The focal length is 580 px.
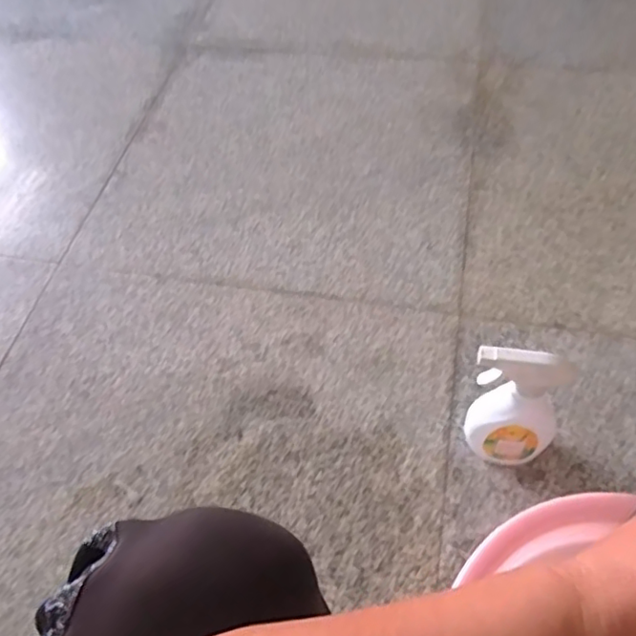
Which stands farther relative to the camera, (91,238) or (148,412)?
(91,238)

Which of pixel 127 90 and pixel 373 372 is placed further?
pixel 127 90

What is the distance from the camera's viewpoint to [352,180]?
97.0cm

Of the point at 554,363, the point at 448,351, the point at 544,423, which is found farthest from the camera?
the point at 448,351

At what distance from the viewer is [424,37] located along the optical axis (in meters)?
1.229

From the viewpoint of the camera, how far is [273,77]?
3.855 ft

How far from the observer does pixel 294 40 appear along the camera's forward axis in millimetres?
1260

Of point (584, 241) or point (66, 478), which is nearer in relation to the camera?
point (66, 478)

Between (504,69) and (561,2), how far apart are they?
0.279 meters

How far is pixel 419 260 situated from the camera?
864 millimetres

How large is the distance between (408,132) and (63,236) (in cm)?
61.6

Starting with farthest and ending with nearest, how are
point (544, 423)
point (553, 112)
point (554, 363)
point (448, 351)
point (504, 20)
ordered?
point (504, 20) → point (553, 112) → point (448, 351) → point (544, 423) → point (554, 363)

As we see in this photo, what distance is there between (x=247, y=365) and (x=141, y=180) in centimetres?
43.0

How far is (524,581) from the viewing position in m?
0.236

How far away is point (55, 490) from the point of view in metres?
0.691

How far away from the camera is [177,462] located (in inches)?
27.59

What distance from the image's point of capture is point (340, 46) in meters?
1.227

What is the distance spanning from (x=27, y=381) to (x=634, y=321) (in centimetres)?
81.6

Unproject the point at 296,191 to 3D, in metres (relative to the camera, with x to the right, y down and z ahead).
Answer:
(-0.036, -0.212, 0.972)

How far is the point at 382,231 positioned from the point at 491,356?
0.406 meters

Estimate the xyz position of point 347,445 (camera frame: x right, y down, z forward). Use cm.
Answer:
(3.5, 15.3, 69.8)

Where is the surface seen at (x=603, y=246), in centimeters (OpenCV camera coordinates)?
(42.1, -10.5, 85.9)

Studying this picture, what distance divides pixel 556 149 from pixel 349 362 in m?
0.554
